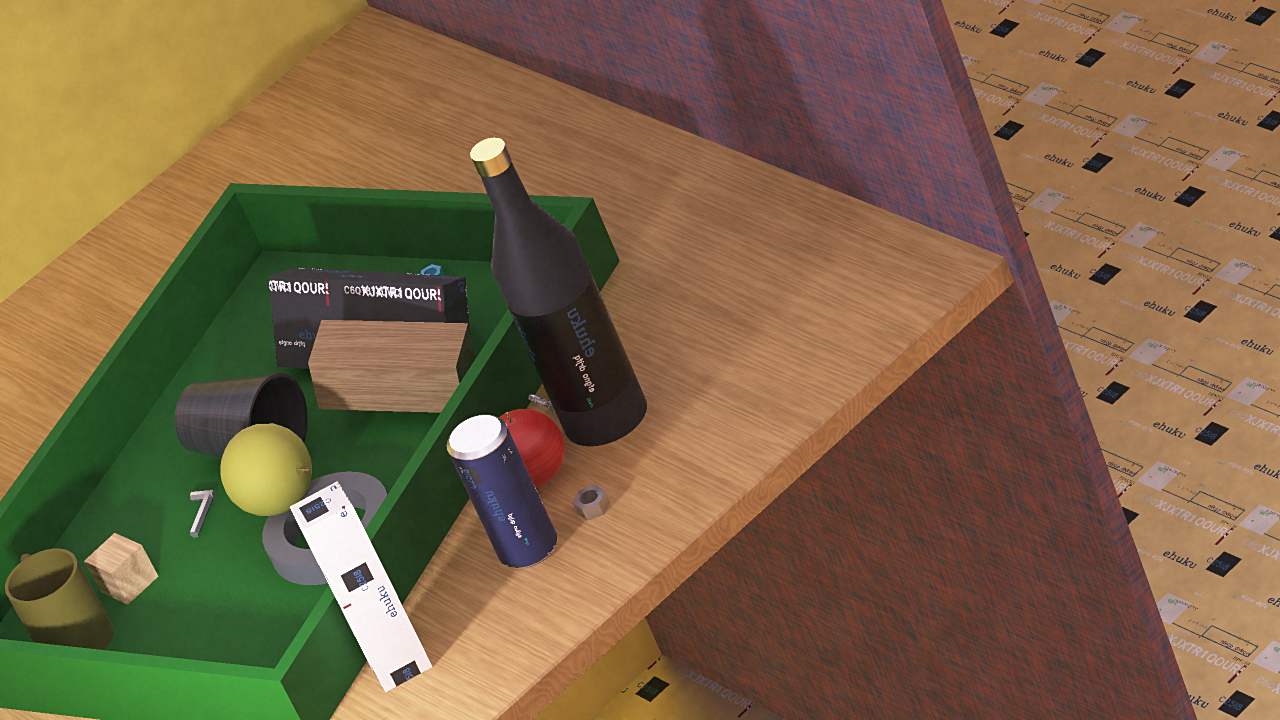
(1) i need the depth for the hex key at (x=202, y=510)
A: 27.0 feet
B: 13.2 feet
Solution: B
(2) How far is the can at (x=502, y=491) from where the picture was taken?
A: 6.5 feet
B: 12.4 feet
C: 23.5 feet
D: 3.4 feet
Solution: B
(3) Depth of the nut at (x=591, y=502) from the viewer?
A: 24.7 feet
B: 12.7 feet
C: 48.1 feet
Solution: B
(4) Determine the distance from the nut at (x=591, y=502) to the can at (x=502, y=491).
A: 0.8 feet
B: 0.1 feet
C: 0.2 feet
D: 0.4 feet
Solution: D
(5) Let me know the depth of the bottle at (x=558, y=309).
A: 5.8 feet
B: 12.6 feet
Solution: B
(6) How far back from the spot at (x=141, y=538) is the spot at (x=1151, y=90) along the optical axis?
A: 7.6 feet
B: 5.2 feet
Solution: B
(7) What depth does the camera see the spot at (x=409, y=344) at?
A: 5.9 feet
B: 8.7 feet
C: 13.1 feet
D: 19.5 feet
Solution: C
